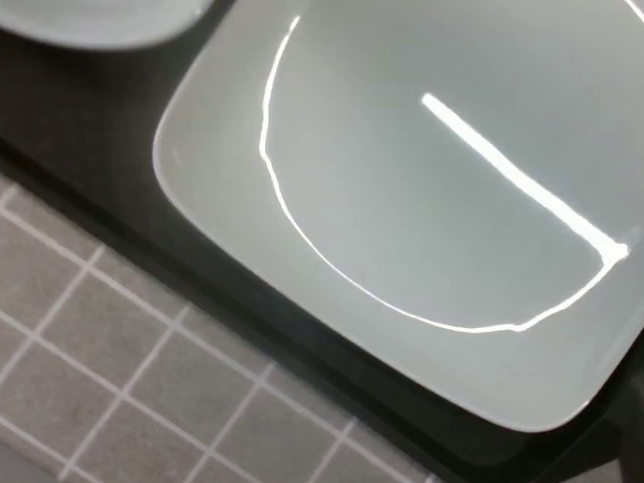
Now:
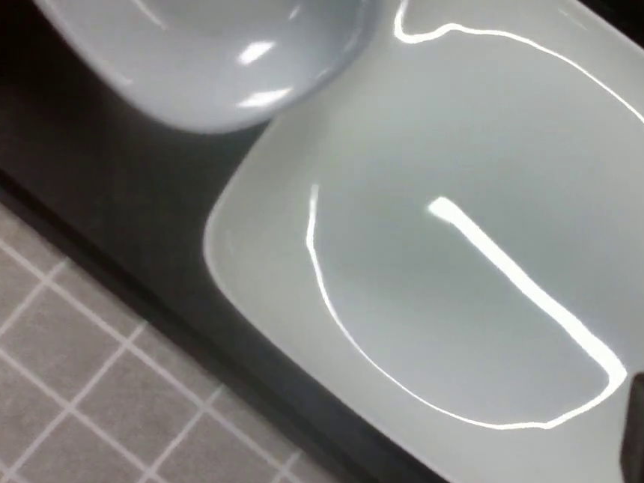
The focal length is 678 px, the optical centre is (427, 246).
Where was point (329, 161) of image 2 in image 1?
[279, 61]
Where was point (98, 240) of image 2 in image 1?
[43, 162]
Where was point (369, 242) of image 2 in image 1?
[328, 147]
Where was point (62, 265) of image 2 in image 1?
[12, 191]
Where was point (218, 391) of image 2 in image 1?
[186, 309]
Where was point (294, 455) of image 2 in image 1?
[269, 366]
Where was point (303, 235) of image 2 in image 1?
[257, 142]
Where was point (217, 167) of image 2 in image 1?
[160, 75]
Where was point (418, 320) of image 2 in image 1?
[385, 226]
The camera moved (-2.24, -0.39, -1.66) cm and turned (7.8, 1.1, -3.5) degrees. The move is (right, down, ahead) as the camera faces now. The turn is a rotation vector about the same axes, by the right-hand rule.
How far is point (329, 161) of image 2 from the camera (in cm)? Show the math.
Match in image 1: (279, 61)
Lens distortion: small
Corrected for the turn = (279, 61) rotated by (-7.8, -1.1, 3.5) degrees = (278, 148)
Disparity in x = 278 - 329 = -51 px
Pixels from centre = 278 - 427 = -149 px
Depth = (focal length × move right - pixels from centre × move ahead) / disparity = (678 × (-2.24) - (-149) × (-1.66)) / (-51) = (-1518.72 - 247.34) / (-51) = -1766.06 / (-51) = 34.6 cm
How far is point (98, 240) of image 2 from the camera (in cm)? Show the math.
Match in image 1: (43, 162)
Lens distortion: small
Corrected for the turn = (43, 162) rotated by (-7.8, -1.1, 3.5) degrees = (33, 231)
Disparity in x = 33 - 98 = -65 px
Pixels from centre = 33 - 427 = -394 px
Depth = (focal length × move right - pixels from centre × move ahead) / disparity = (678 × (-2.24) - (-394) × (-1.66)) / (-65) = (-1518.72 - 654.04) / (-65) = -2172.76 / (-65) = 33.4 cm
